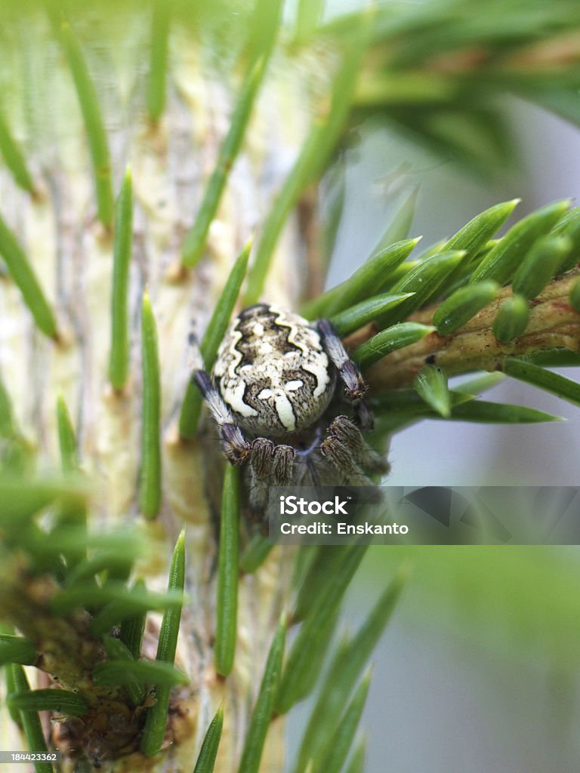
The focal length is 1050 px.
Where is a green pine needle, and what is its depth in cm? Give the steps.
Pixel: (309, 161)
Edges: (244, 304), (368, 20)
Apparent size = √((368 − 244)² + (304 − 20)²) = 310 px
Real size ≈ 1.9 cm
Depth = focal length × real size / apparent size = 1050 × 1.9 / 310 = 6.4 cm
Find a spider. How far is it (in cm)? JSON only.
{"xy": [288, 404], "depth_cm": 5.3}
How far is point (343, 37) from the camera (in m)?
0.072
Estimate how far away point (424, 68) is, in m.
0.074
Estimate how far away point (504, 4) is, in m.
0.070
